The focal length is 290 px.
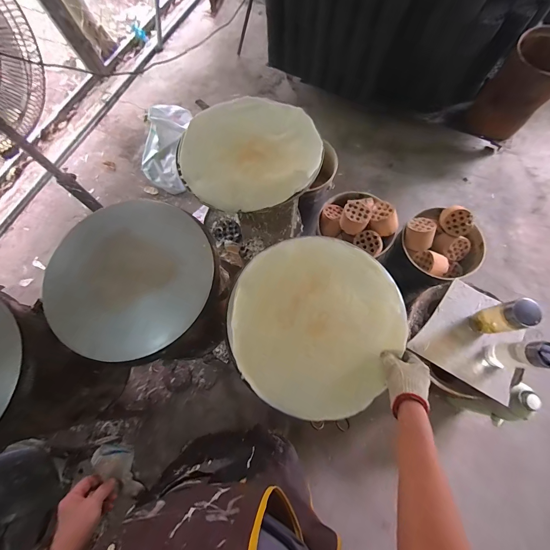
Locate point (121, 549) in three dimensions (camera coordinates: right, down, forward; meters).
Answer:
(-0.142, 0.255, 0.265)

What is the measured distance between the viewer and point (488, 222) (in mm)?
1563

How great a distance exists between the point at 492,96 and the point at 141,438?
96.71 inches

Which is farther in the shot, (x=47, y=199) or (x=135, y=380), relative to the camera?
(x=47, y=199)

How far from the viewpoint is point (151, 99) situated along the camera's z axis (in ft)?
6.716

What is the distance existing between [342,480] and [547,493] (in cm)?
91.3

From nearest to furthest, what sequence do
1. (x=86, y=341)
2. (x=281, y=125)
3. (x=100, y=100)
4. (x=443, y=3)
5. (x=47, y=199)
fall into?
(x=86, y=341)
(x=281, y=125)
(x=443, y=3)
(x=47, y=199)
(x=100, y=100)

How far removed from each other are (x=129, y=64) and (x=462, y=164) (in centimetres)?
246.5

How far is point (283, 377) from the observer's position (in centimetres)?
59.3

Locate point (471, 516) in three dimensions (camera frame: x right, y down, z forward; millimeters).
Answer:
(913, 1120, 1331)

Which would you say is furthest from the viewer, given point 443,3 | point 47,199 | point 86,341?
point 47,199

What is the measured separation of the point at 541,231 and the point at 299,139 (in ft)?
5.333

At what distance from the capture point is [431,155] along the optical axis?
1.797 metres

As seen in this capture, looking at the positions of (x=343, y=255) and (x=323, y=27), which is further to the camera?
(x=323, y=27)

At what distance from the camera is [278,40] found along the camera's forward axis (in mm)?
1755

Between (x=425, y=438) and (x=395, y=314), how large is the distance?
0.252 metres

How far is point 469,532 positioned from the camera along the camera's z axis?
1.314m

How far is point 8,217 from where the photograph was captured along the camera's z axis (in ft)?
5.547

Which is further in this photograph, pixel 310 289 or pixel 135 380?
pixel 135 380

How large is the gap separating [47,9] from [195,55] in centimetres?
93.2

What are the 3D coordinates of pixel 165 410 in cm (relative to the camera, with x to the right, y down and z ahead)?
(-51.5, 64.2, 135.3)

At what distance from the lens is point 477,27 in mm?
1345

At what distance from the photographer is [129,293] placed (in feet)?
2.183
